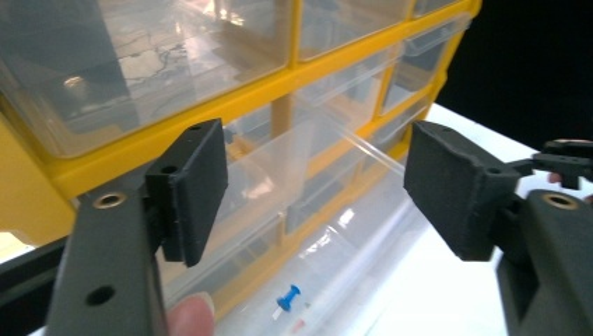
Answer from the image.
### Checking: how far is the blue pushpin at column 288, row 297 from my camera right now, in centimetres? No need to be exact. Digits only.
29

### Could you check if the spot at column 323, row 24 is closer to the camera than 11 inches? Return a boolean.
true

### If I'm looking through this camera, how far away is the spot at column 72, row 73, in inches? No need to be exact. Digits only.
4

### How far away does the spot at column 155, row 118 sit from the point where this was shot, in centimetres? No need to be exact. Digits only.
12

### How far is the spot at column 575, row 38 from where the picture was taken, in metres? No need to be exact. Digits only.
0.66

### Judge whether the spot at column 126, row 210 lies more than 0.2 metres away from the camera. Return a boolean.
false

